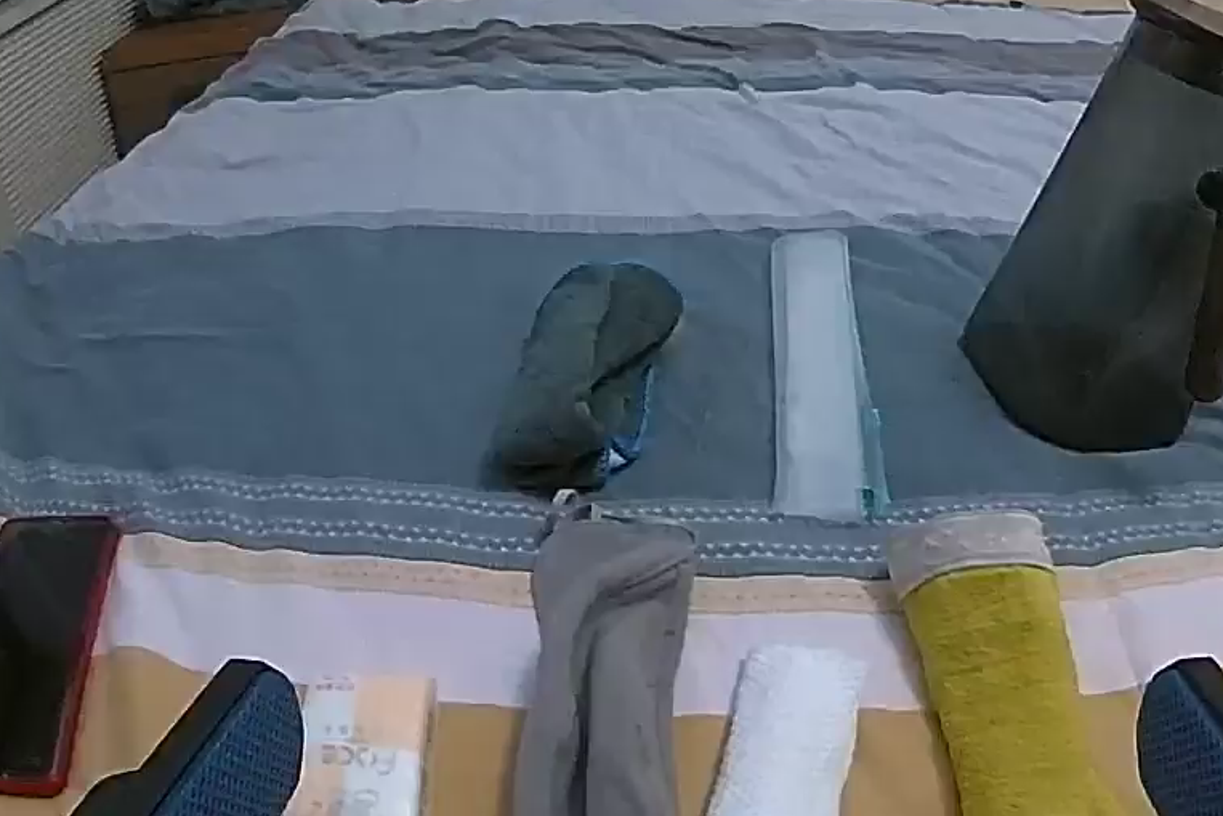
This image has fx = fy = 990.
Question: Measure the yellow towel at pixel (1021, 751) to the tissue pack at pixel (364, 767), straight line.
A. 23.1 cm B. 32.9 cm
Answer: A. 23.1 cm

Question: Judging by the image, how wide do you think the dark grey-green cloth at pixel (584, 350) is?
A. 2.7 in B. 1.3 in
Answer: A. 2.7 in

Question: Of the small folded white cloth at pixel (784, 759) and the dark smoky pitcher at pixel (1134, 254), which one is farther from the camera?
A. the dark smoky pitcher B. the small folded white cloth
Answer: A. the dark smoky pitcher

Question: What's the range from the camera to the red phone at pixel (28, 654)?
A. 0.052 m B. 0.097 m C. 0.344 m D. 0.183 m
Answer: C. 0.344 m

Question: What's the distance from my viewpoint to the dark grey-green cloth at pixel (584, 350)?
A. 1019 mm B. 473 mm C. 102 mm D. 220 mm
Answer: B. 473 mm

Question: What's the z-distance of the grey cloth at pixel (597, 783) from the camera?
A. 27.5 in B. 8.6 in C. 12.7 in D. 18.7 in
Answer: C. 12.7 in

